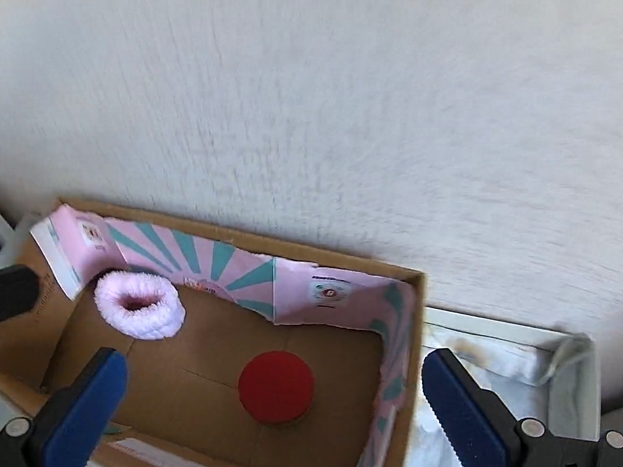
<question>Suppose the scrunchie gets bumped rightward in the photo. Does that move it toward the centre?</question>
<answer>yes</answer>
<question>Turn the photo upside down with a half-turn. Is the scrunchie then to the left or right of the jar?</question>
<answer>right</answer>
